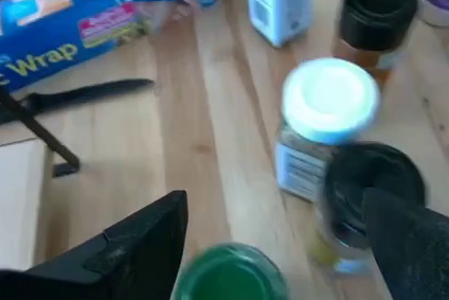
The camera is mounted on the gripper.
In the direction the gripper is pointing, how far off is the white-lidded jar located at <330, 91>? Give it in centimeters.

7 centimeters.

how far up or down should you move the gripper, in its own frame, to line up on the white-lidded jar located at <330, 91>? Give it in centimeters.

2 centimeters up.

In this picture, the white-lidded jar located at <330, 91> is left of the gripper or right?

Right.

